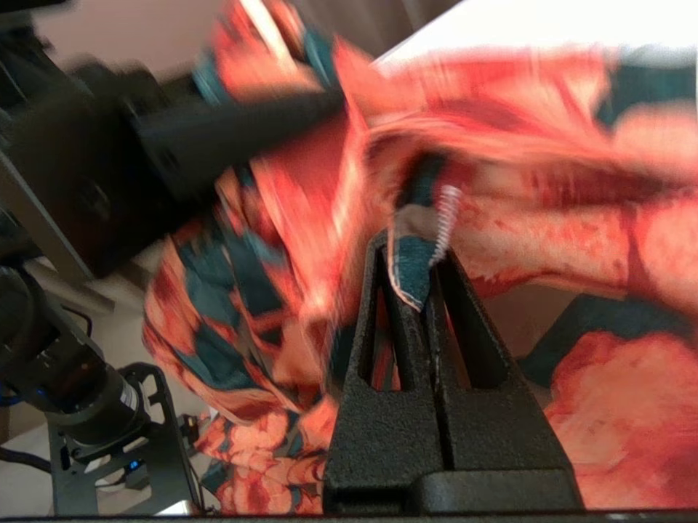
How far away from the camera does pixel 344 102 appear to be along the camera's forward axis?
14.3cm

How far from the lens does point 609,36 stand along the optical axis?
0.61m

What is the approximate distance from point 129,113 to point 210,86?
0.03m

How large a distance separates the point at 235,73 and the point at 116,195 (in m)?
0.06

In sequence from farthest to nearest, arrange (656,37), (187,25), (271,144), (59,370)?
(187,25) > (656,37) > (59,370) > (271,144)

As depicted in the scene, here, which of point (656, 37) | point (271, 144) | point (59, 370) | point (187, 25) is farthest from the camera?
point (187, 25)

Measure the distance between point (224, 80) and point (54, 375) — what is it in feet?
1.45

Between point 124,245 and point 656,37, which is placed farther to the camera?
point 656,37

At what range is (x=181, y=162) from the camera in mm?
167

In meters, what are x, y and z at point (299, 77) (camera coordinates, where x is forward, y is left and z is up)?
(0.147, 0.015, 0.058)

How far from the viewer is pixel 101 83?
0.557 feet

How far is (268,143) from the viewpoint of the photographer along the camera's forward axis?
0.15m

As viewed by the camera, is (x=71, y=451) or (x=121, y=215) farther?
(x=71, y=451)

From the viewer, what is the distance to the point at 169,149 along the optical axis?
16.5 cm

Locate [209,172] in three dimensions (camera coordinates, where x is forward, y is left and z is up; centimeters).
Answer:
(16.9, 4.9, 3.2)

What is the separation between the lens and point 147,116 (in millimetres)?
167

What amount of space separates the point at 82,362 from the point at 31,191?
41.1 centimetres

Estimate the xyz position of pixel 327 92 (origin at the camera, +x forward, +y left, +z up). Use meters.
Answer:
(0.144, 0.006, 0.052)

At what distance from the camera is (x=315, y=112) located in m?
0.14

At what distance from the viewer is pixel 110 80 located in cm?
17.2

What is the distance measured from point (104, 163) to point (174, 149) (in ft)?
0.09

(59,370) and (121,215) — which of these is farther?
(59,370)
